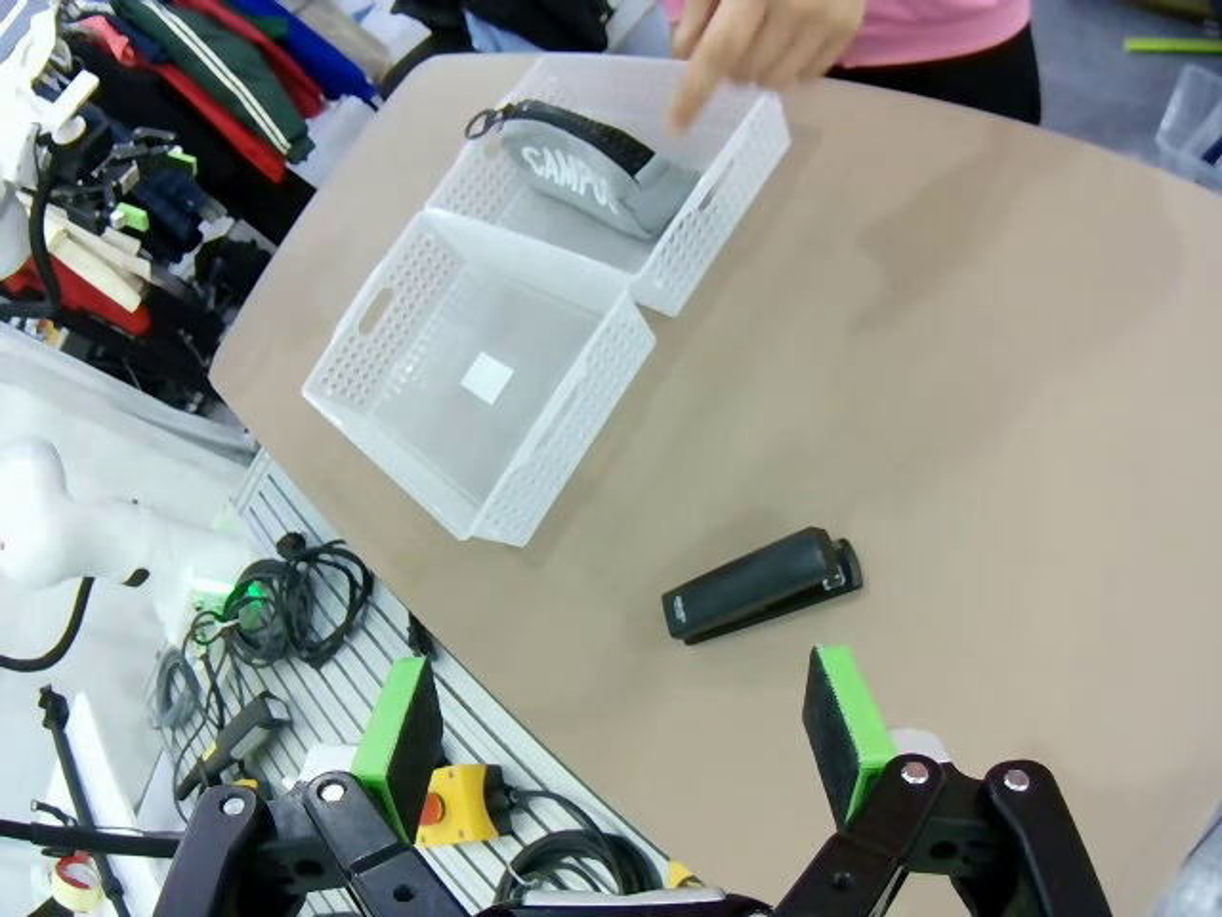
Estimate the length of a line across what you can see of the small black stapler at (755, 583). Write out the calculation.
True span ≈ 12.0 cm
Edge pixels: (665, 614), (852, 552)
Apparent span = √((852 − 665)² + (614 − 552)²) = 197 px
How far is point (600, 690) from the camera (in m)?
0.461
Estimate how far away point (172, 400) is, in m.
2.635
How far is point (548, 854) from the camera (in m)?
0.556
